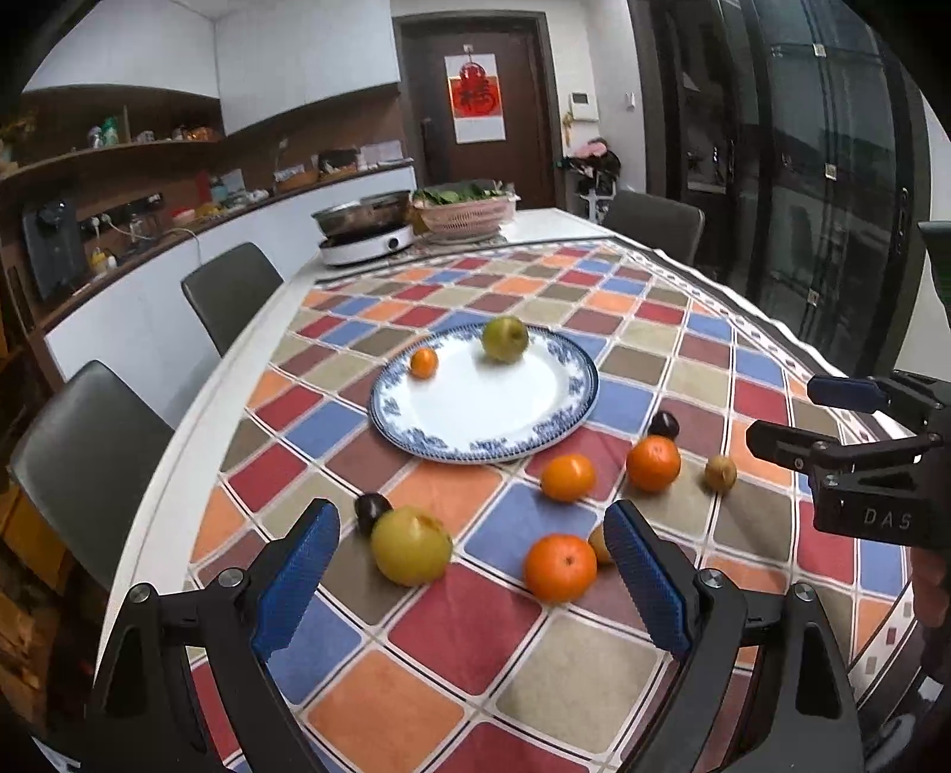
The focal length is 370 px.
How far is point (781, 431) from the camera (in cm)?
12.0
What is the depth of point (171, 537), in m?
0.239
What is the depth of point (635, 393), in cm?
32.6
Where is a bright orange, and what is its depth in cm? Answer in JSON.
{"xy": [559, 570], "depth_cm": 17.4}
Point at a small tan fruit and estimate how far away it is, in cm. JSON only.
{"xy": [721, 471], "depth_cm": 21.5}
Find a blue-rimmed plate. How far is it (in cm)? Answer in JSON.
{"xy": [480, 411], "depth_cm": 32.8}
